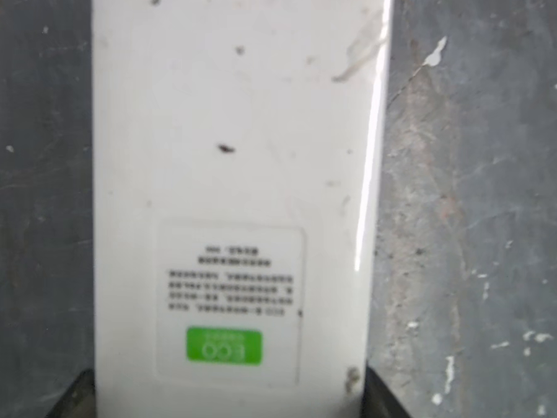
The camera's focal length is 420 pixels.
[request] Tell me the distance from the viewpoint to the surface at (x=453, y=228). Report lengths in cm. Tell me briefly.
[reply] The surface at (x=453, y=228) sits 18.8 cm from the camera.
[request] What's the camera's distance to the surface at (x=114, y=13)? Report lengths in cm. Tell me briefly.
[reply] Along the camera's viewing axis, the surface at (x=114, y=13) is 6.9 cm out.
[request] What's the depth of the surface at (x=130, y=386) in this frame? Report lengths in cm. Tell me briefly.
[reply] The surface at (x=130, y=386) is at a depth of 8.6 cm.
